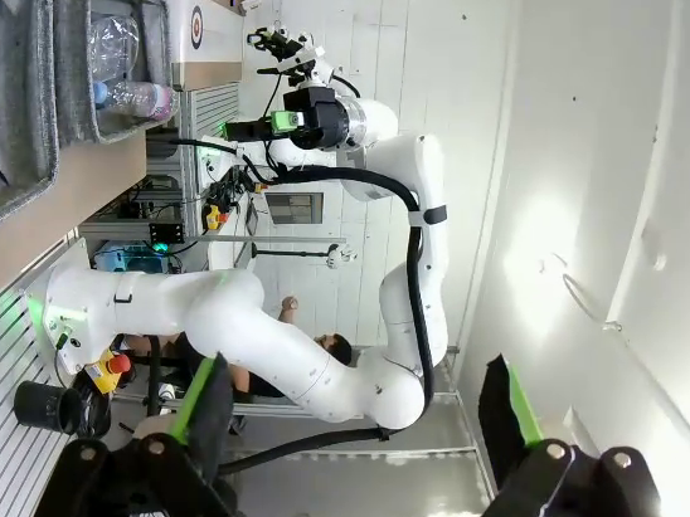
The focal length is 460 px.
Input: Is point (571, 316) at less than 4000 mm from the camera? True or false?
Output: True.
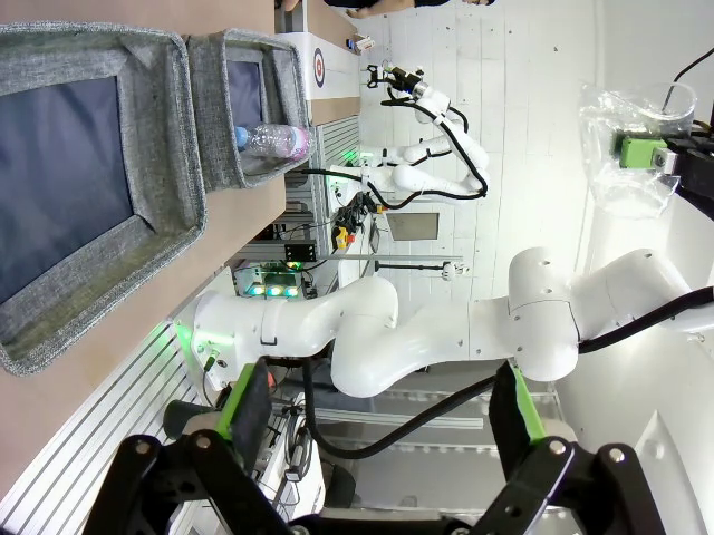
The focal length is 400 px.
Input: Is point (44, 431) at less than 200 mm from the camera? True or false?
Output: False.
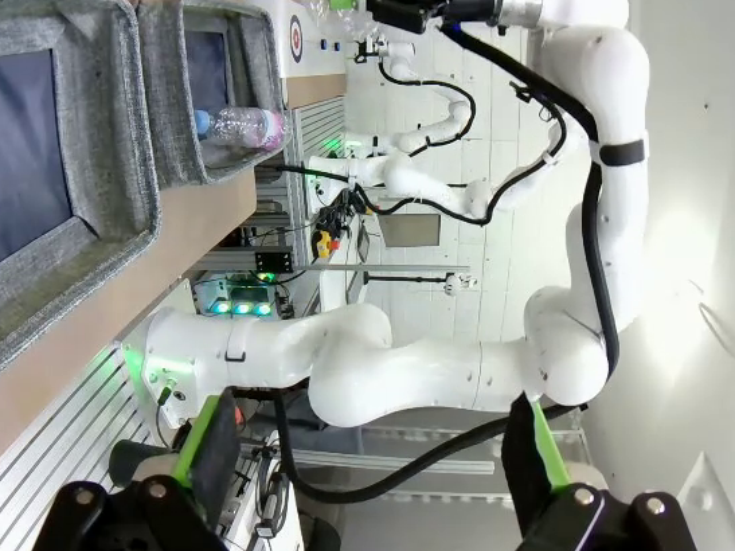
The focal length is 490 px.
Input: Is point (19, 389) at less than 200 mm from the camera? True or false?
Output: False.
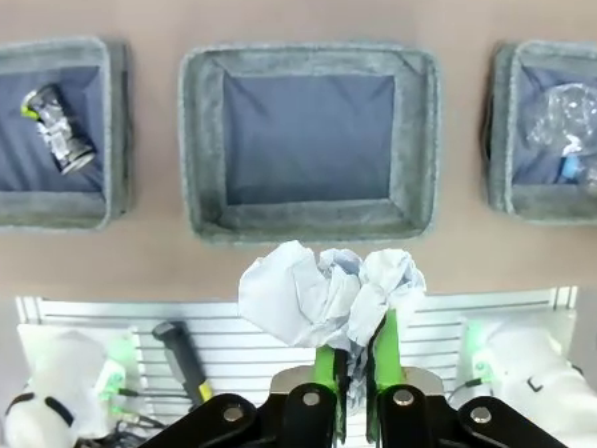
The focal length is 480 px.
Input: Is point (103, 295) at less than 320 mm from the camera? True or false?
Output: False.
